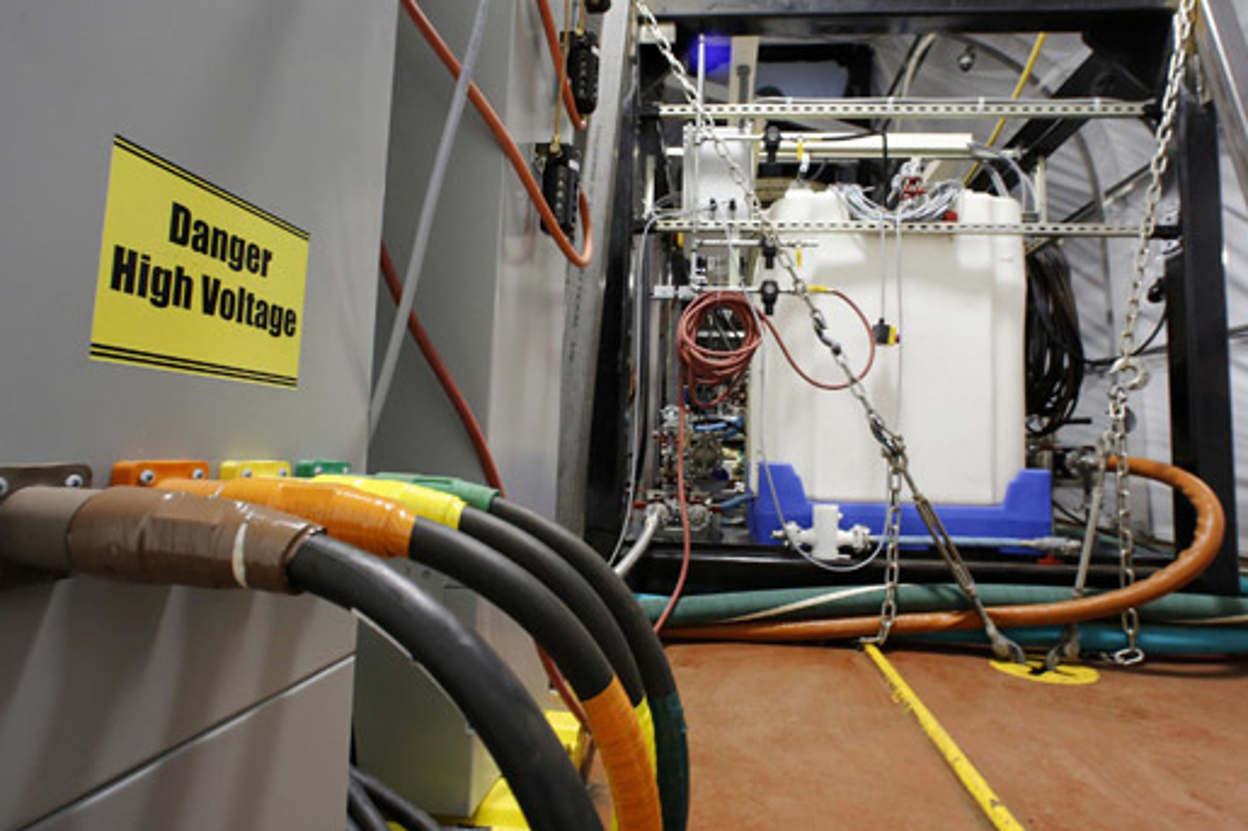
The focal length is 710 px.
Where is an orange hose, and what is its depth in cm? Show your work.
Pixel: (1016, 614)
Endpoints: (672, 638), (1220, 536)
Size in pixels = sqrt((1220 - 672)^2 + (638 - 536)^2) = 557 px
True size: about 133.3 cm
Depth = focal length * true size / size in pixels = 710 * 133.3 / 557 = 169.9 cm
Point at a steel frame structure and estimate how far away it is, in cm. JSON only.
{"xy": [1193, 274], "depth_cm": 197.1}
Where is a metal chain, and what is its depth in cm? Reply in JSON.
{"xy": [1128, 335], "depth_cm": 158.8}
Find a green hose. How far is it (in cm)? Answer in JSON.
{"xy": [929, 599], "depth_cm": 179.3}
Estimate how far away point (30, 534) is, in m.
0.508
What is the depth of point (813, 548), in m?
1.976
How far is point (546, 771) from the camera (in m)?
0.495
